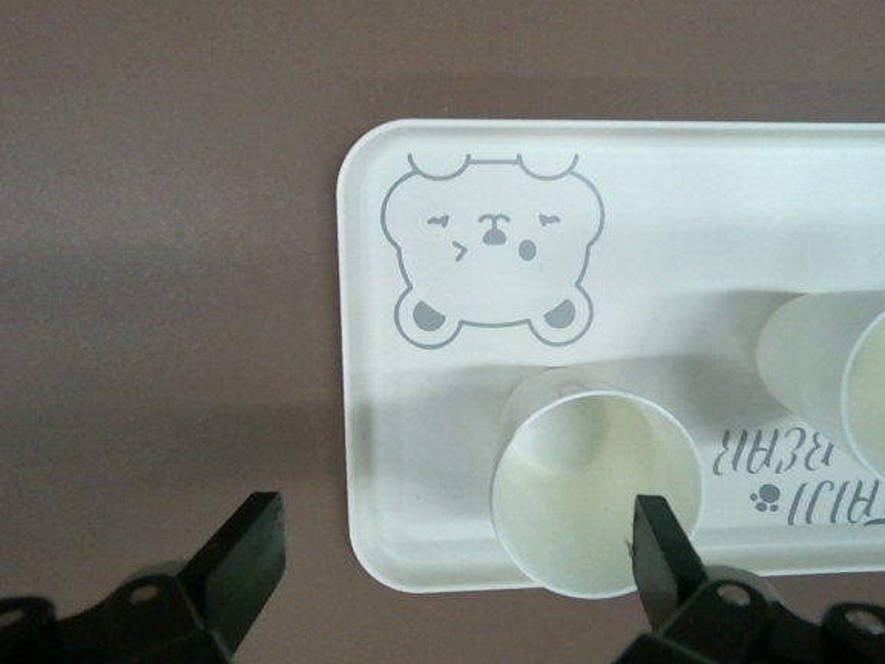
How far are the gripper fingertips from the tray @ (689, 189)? approximately 19.3 cm
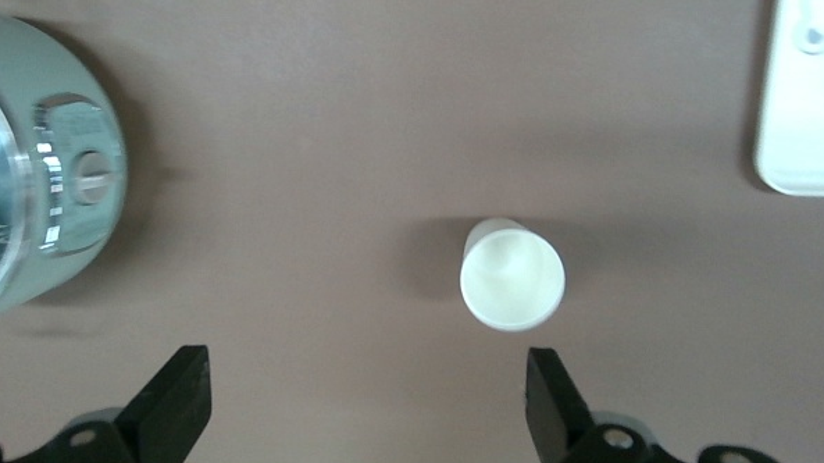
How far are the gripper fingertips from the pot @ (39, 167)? approximately 31.0 cm
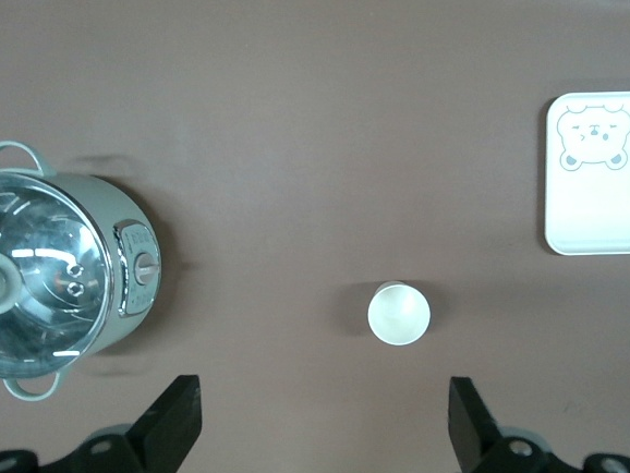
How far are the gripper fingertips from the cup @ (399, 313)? approximately 40.5 cm
